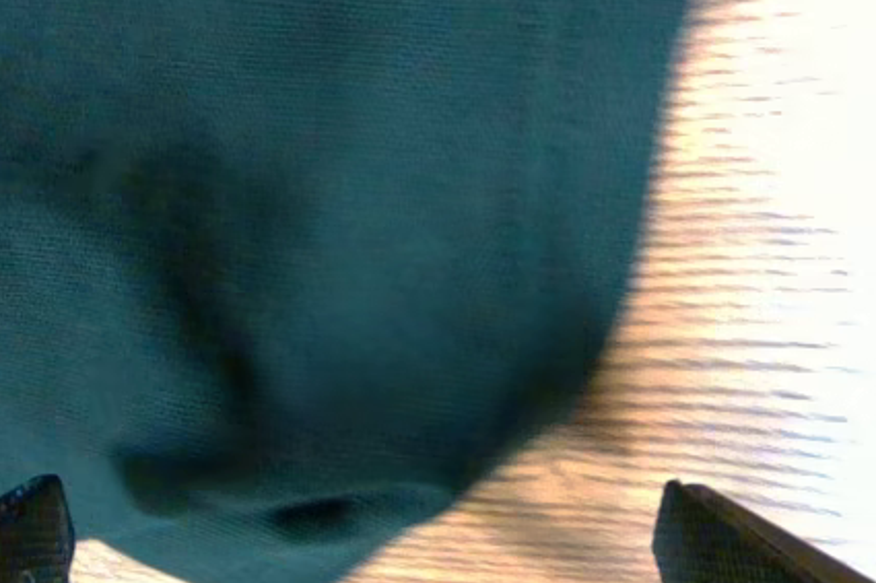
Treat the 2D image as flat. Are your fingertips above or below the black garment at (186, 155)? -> below
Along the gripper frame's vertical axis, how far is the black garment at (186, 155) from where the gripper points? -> 4.2 cm up
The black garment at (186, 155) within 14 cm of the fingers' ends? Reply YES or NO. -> YES
